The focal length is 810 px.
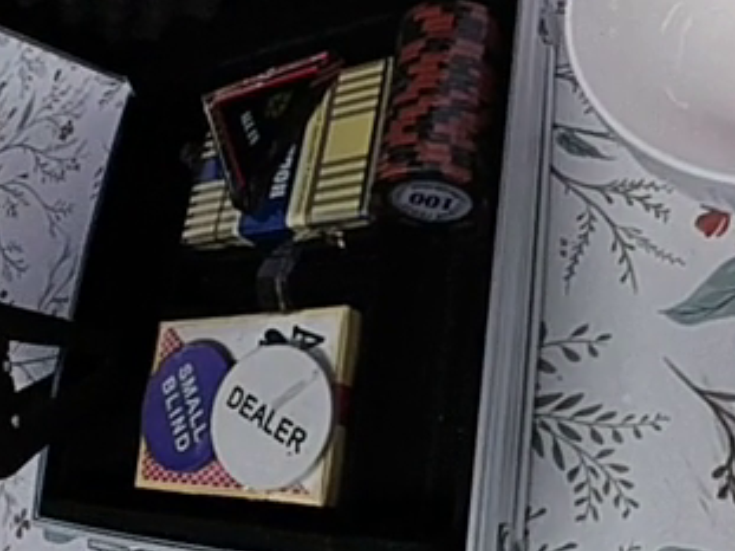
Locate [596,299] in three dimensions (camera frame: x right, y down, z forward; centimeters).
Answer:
(7.0, 0.7, 24.1)

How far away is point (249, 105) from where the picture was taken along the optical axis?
1.039 feet

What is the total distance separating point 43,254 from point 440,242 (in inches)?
10.17

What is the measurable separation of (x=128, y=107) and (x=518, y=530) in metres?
0.263

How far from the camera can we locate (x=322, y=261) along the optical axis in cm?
28.2

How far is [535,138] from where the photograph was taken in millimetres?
252

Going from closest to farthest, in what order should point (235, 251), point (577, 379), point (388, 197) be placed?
point (577, 379)
point (388, 197)
point (235, 251)

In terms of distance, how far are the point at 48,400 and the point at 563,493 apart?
0.683 feet

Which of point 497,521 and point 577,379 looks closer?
point 497,521

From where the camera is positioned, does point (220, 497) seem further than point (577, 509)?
Yes

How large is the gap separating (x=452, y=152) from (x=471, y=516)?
0.352ft

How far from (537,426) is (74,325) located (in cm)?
19.5

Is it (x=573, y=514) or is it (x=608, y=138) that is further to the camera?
(x=608, y=138)

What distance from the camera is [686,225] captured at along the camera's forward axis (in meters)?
0.234

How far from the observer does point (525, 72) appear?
0.823 ft

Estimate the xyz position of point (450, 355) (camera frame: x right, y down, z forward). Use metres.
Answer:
(0.027, 0.026, 0.258)

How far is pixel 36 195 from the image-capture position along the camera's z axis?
1.502ft

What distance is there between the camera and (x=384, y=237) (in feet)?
0.889

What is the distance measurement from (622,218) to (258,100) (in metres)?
0.150

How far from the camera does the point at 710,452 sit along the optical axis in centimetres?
20.5

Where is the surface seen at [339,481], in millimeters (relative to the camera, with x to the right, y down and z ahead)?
(-10, 63, 245)

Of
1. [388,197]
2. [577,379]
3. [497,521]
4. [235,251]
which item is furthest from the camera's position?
[235,251]

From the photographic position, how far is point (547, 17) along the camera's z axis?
0.292m
